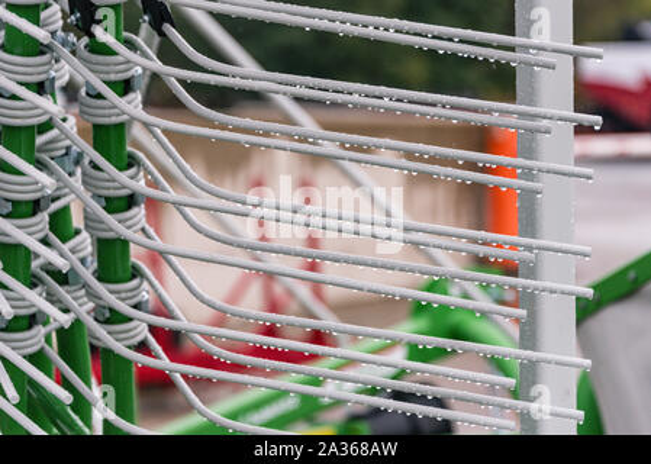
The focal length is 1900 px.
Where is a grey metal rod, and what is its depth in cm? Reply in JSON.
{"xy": [308, 121], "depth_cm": 342.1}
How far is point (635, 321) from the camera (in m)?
3.162
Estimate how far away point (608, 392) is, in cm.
310.4
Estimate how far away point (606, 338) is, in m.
3.151
